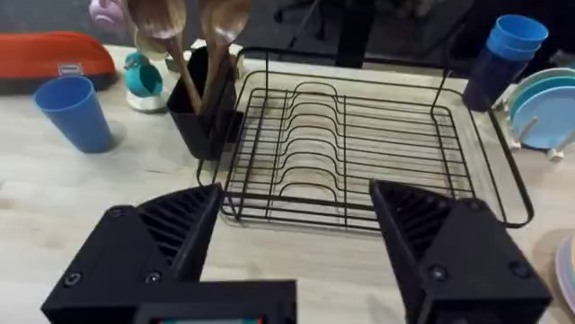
The range from the camera to the bright blue cup @ [77, 113] is 18.1 inches.
From where the picture was taken, the utensil holder @ [207, 107] is about 17.0 inches away.
Seen from the camera, the rack @ [360, 148] lies at a depth of 21.9 inches.
The distance from the camera to point [260, 90] exceeds that to point [349, 297] by 9.3 inches.
The distance between the camera and point [414, 87] comes out to 26.2 inches.
From where the picture was taken, point [410, 40] is about 89.8 inches away.
Point [253, 172] and point [269, 90] differ in depth, and the closer of them is point [253, 172].
